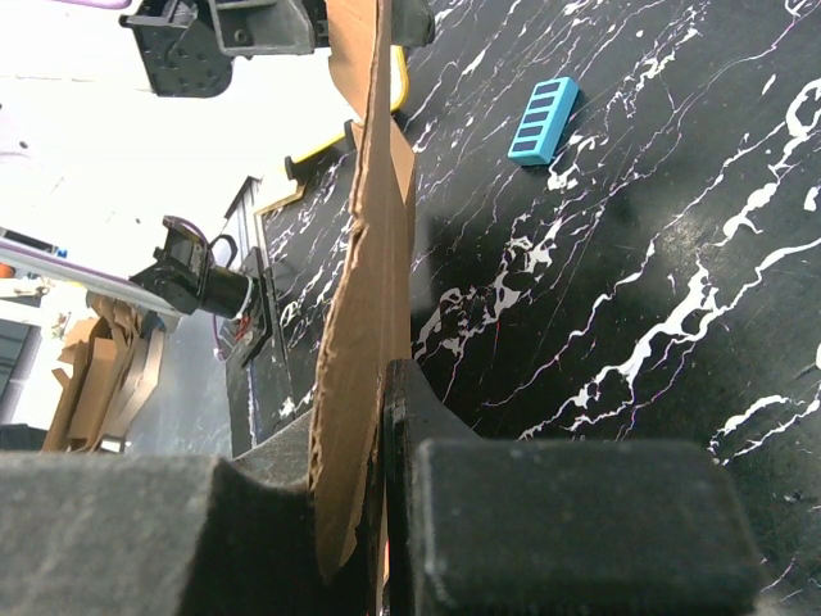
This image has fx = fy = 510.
Horizontal move in the image needed to bring the small blue ribbed block seen at (552,102) to the cardboard seen at (366,334): left.
In image terms, the vertical direction the cardboard seen at (366,334) must move to reach the small blue ribbed block seen at (552,102) is up.
versus the small blue ribbed block seen at (552,102), the cardboard seen at (366,334) in camera depth: closer
